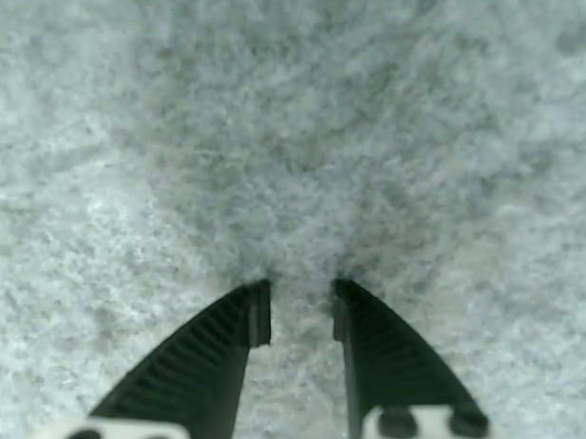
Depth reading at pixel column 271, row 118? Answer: About 11.8 cm.
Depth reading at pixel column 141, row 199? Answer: About 12.8 cm.
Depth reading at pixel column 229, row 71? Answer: About 11.1 cm.
